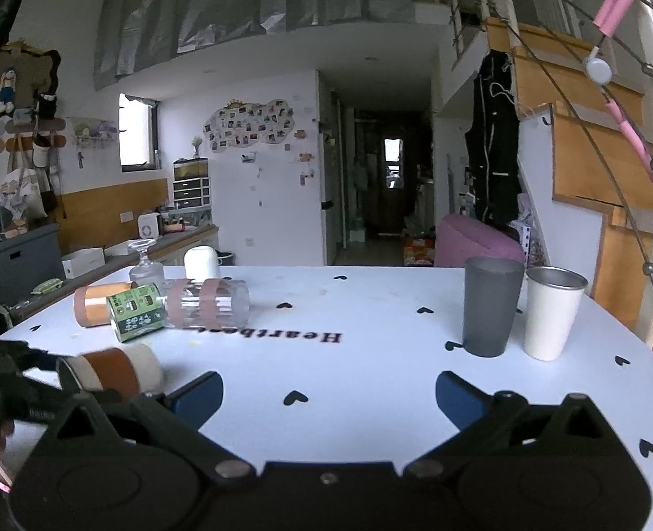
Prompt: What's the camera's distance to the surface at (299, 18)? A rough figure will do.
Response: 1.61 m

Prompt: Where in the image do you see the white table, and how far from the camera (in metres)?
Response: (369, 362), 0.36 m

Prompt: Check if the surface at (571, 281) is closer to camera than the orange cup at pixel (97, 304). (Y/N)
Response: Y

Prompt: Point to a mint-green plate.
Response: This image doesn't seem to have a mint-green plate in it.

